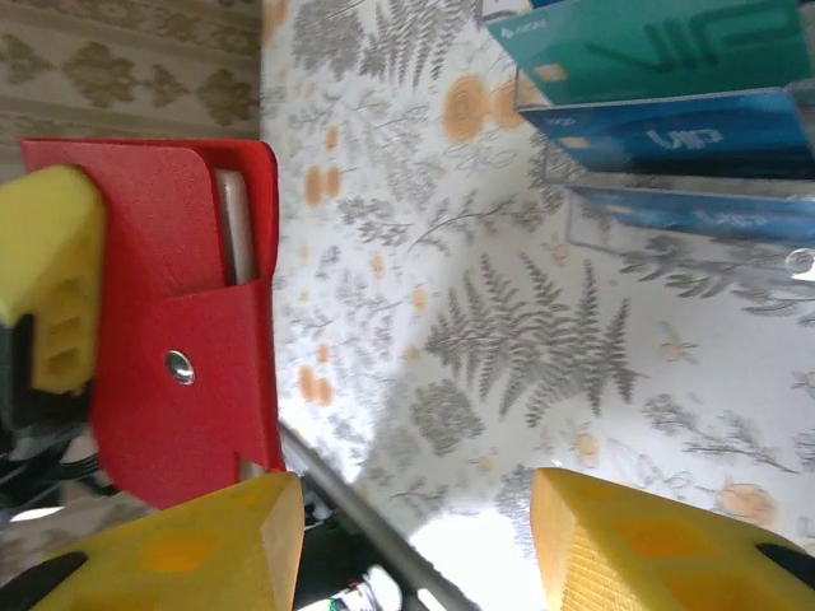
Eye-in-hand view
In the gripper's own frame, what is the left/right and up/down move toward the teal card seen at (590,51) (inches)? It's 2.2 inches to the right and 3.1 inches up.
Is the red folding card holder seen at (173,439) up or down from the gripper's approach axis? Move the gripper down.
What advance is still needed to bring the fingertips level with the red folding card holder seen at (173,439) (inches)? 1.6 inches more.
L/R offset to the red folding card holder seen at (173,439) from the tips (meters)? It's 0.068 meters to the left.
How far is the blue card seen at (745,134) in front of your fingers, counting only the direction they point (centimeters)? That'd be 7.8 centimeters.
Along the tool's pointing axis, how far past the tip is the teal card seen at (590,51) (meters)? Approx. 0.103 meters.
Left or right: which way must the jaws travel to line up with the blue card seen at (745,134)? Right, I think.
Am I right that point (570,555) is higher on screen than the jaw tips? No.
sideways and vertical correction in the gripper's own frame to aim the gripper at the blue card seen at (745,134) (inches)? In the gripper's own frame, pointing the fingers straight at the blue card seen at (745,134) calls for a shift of 3.7 inches to the right and 2.2 inches up.
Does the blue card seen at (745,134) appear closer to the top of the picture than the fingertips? Yes.
